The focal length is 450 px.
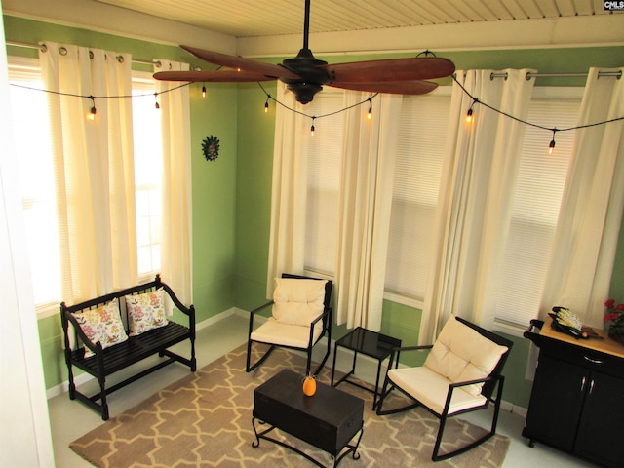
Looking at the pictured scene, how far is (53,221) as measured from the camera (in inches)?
136

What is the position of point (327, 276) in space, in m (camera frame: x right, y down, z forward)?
(0.15, 0.43, 4.62)

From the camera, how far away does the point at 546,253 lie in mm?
3486

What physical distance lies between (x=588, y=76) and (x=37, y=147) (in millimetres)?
3888

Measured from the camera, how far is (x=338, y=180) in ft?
14.4

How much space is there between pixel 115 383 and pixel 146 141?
6.99ft

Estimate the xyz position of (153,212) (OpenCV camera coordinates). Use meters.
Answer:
(-1.49, -0.21, 4.28)

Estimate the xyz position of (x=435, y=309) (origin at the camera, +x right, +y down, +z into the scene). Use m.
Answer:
(1.05, 0.64, 3.85)

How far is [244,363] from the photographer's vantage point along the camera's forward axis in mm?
4293

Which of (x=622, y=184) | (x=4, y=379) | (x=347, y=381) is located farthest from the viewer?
(x=347, y=381)

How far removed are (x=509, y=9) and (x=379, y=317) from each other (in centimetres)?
264

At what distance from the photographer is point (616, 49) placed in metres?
2.98

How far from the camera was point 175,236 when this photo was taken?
4.34 metres

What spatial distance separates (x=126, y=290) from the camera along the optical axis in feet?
12.9

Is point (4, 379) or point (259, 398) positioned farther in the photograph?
point (259, 398)

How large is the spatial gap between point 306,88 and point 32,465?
1.82 m

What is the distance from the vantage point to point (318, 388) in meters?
3.24

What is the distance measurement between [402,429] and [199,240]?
2.70m

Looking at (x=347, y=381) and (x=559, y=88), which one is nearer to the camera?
(x=559, y=88)

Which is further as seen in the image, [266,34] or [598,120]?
[266,34]

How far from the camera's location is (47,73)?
320 centimetres

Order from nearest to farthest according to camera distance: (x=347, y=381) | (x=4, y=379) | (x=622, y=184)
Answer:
(x=4, y=379) → (x=622, y=184) → (x=347, y=381)

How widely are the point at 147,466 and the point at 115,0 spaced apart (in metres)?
3.33
